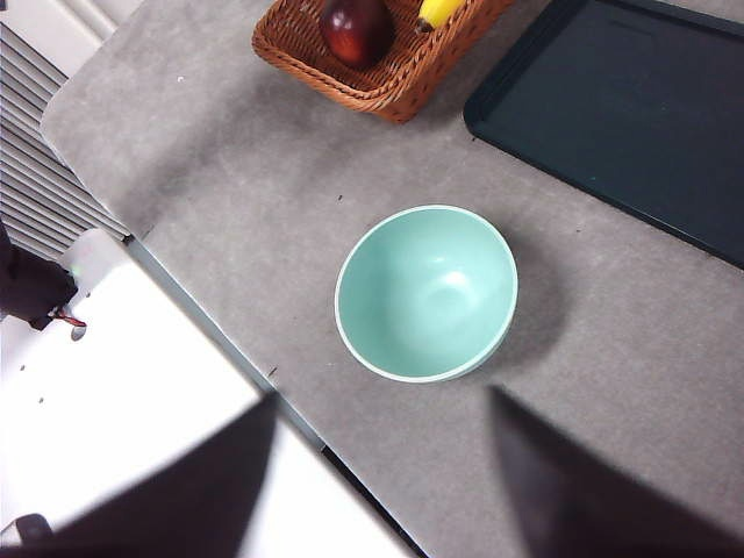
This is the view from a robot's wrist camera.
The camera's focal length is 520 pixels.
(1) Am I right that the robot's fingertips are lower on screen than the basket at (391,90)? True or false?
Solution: true
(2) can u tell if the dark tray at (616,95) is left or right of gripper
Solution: right
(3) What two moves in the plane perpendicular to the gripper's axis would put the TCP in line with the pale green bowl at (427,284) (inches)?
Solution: right by 1.3 inches / down by 2.8 inches
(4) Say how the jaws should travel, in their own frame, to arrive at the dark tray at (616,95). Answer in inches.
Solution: right by 6.9 inches / up by 2.2 inches / forward by 12.2 inches
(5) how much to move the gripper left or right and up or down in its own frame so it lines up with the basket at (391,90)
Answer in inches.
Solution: right by 0.3 inches / up by 2.4 inches
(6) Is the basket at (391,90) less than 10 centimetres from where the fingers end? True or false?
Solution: false
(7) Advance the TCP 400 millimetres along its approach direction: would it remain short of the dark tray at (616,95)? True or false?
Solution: false
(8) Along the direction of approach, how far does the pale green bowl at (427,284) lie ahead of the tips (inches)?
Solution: about 9.9 inches
